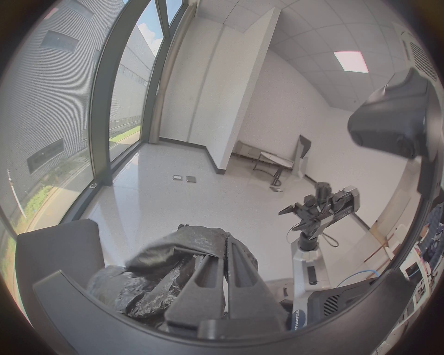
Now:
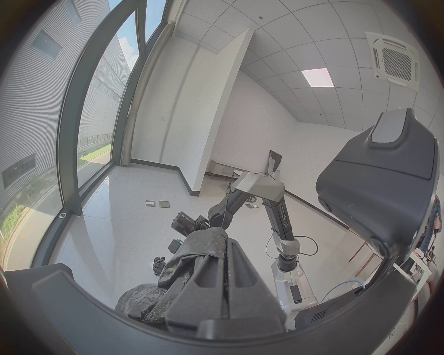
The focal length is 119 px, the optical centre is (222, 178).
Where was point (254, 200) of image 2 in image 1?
[278, 184]
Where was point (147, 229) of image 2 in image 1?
[174, 200]
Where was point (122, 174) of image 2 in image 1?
[151, 151]
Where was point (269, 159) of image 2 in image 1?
[298, 144]
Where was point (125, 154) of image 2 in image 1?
[154, 132]
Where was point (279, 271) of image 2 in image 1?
[299, 249]
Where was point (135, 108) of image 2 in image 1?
[163, 89]
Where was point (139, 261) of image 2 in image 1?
[163, 229]
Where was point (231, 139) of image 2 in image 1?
[259, 121]
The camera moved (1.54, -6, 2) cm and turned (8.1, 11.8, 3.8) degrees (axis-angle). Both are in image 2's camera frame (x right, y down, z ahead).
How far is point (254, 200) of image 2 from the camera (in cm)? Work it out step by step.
Same point in image 1: (278, 184)
Lens distortion: small
Without the rotation = (278, 184) rotated by (-8.1, -11.8, -3.8) degrees = (252, 197)
Disparity in y = 197 - 200 = -3 px, too small to triangulate
Estimated depth: about 242.5 cm
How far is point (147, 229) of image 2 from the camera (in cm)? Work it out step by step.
Same point in image 1: (174, 200)
Lens distortion: too large to triangulate
Estimated depth: about 87.2 cm
